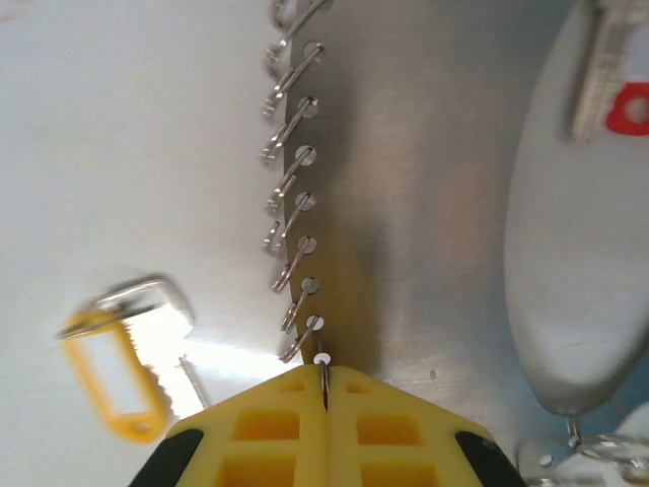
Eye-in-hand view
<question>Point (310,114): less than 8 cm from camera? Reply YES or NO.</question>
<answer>NO</answer>
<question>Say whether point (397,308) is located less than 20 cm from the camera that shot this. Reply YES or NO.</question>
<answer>YES</answer>
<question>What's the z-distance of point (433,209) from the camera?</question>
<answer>About 10.4 cm</answer>
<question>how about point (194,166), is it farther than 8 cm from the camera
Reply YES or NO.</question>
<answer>YES</answer>
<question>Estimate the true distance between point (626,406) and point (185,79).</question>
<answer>About 15.4 cm</answer>
